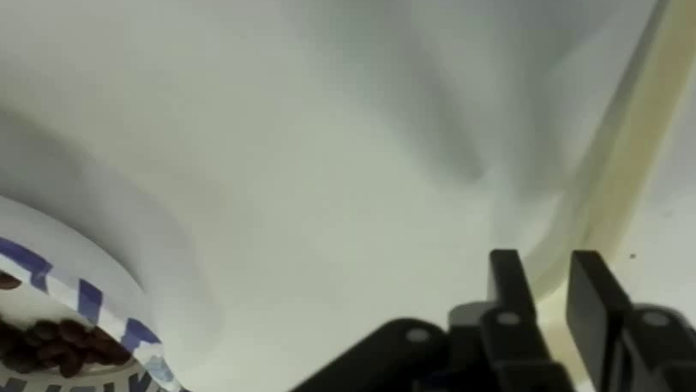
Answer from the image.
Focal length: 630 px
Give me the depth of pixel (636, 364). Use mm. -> About 114 mm from the camera.
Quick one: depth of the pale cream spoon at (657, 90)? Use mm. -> It's 137 mm away.
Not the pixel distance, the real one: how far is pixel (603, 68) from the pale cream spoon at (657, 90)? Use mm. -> Approximately 13 mm.
